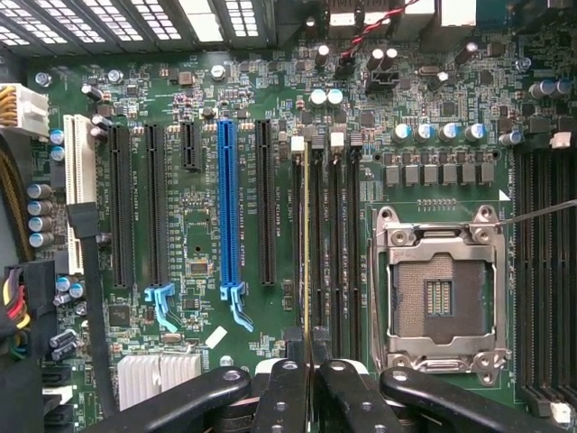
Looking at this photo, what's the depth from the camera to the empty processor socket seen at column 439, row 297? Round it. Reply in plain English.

From the lens, the empty processor socket seen at column 439, row 297 is about 20 centimeters away.

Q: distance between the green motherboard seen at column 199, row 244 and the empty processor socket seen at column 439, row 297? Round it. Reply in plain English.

The segment joining the green motherboard seen at column 199, row 244 and the empty processor socket seen at column 439, row 297 has a length of 14 centimeters.

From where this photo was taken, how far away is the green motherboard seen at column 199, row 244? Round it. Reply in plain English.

The distance between the lens and the green motherboard seen at column 199, row 244 is 20 centimeters.

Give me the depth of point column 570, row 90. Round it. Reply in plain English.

Relative to the camera, point column 570, row 90 sits at a depth of 19 centimeters.

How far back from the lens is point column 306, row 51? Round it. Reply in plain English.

The depth of point column 306, row 51 is 20 centimeters.

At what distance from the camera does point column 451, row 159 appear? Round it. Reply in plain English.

Point column 451, row 159 lies at roughly 20 centimeters from the camera.

